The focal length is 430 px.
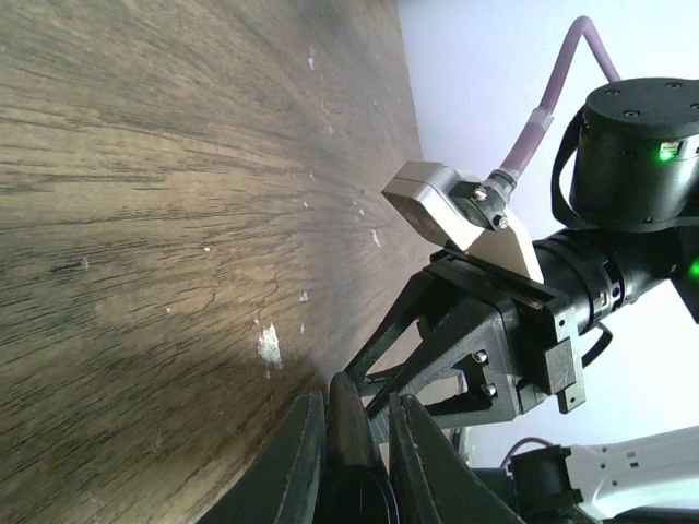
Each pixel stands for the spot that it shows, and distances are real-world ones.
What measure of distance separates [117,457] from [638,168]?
0.746 feet

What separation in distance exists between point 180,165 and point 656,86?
0.732 ft

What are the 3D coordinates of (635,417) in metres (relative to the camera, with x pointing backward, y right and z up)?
(-0.738, 0.491, -0.265)

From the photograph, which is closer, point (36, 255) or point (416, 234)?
point (36, 255)

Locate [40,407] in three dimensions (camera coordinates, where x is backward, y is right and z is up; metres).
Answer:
(-0.087, -0.064, -0.029)

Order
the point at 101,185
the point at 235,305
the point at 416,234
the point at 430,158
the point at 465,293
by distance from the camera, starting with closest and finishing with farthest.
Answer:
1. the point at 101,185
2. the point at 235,305
3. the point at 465,293
4. the point at 416,234
5. the point at 430,158

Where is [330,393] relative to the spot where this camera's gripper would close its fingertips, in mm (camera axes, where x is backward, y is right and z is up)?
(-111, -12, -27)

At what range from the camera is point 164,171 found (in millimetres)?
131

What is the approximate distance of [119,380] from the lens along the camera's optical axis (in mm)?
105

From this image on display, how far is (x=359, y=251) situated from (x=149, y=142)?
202 millimetres

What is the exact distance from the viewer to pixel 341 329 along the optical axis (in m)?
0.257

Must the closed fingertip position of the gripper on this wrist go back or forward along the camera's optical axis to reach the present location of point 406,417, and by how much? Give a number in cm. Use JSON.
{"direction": "back", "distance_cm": 1.8}

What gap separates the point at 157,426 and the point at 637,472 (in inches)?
19.31

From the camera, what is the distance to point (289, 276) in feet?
0.666

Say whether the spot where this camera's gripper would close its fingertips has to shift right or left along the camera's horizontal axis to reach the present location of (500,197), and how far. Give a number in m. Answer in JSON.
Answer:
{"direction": "right", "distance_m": 0.063}

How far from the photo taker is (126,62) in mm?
123

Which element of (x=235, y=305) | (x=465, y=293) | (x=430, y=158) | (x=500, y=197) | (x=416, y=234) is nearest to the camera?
(x=235, y=305)

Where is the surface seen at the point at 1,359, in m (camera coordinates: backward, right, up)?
(-0.081, -0.068, -0.018)

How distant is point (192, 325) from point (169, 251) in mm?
24

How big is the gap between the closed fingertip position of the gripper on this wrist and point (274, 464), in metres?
0.037

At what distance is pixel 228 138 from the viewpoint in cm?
16.9

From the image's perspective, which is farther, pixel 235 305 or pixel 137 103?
pixel 235 305

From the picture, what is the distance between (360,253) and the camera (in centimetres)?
31.8

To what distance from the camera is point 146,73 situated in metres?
0.130

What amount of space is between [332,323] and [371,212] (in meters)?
0.145

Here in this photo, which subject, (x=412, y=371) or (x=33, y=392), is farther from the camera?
(x=412, y=371)

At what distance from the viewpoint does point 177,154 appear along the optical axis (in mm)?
139
